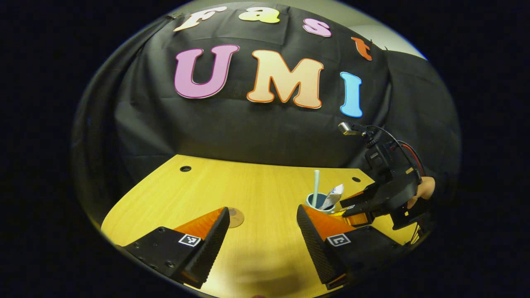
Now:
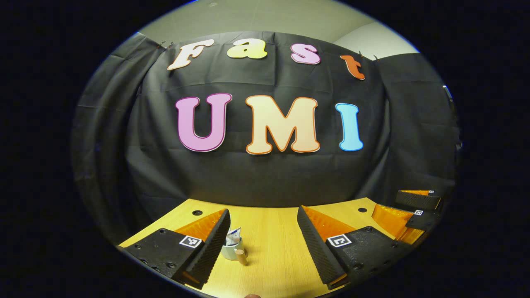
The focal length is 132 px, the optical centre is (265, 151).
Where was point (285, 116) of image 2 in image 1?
[290, 70]
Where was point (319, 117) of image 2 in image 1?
[324, 80]
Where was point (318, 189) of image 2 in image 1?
[314, 149]
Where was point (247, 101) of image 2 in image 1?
[254, 53]
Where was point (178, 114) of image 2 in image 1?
[177, 64]
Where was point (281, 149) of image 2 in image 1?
[283, 100]
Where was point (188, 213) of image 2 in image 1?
[175, 170]
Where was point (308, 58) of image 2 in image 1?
[319, 31]
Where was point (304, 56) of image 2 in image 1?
[316, 29]
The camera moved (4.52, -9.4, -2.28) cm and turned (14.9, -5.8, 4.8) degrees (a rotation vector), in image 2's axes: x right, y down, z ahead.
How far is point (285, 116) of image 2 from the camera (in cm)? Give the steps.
Match in image 1: (290, 70)
Lens distortion: too large to triangulate
Estimated depth: about 57.5 cm
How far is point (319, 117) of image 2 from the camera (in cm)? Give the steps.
Match in image 1: (324, 80)
Lens distortion: too large to triangulate
Estimated depth: about 57.9 cm
